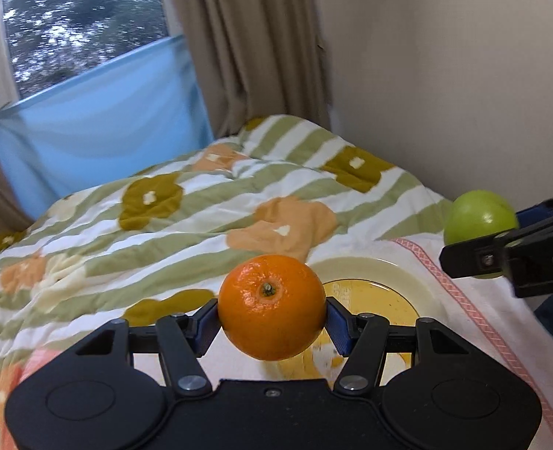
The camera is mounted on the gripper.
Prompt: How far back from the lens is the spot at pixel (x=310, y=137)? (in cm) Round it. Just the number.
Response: 101

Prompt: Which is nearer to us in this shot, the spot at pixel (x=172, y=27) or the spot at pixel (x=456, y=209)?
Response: spot at pixel (x=456, y=209)

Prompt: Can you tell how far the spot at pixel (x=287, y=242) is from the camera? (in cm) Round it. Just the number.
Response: 66

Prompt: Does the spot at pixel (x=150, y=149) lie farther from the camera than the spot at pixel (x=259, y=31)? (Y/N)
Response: Y.

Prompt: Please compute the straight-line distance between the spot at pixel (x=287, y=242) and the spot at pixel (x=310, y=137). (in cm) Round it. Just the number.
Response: 52

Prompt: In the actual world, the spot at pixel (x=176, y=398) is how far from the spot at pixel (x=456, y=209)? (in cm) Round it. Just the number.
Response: 16

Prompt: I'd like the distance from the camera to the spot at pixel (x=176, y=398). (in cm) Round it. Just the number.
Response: 5

